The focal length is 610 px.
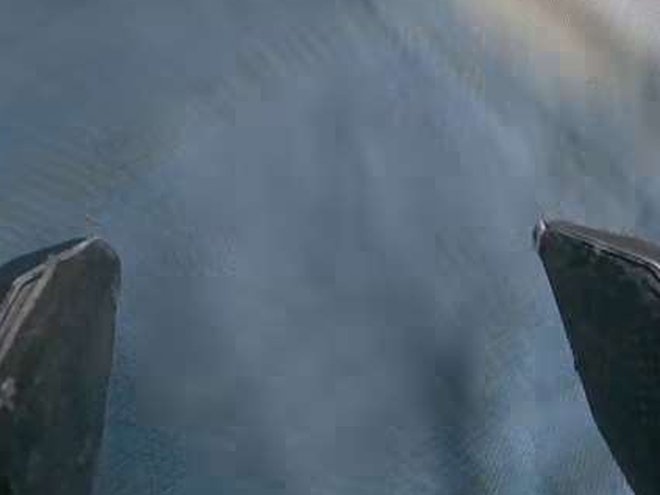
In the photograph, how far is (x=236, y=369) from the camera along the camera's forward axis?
0.428ft

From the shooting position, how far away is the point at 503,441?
124mm

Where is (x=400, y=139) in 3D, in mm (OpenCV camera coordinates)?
(18, -28, 160)

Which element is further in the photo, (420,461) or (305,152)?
(305,152)

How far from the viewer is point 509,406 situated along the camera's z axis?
0.127 m

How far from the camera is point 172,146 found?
0.158m

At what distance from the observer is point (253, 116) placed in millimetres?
162

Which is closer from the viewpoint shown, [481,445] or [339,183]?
[481,445]

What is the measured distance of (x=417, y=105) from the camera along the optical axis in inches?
6.48

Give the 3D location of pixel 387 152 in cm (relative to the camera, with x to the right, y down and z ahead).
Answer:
(1.5, -2.5, 15.8)

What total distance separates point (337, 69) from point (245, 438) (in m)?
0.101

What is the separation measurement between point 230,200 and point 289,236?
0.059 feet

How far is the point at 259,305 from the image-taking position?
139 millimetres

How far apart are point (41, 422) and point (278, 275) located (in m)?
0.079

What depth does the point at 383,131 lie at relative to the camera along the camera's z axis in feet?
0.527

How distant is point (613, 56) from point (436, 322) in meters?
0.097

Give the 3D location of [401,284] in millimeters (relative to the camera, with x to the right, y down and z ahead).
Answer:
(16, 8, 142)

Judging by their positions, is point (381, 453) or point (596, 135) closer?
point (381, 453)

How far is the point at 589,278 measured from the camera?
8.8 cm

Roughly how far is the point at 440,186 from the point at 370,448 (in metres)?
0.065

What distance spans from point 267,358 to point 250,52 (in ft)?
0.290
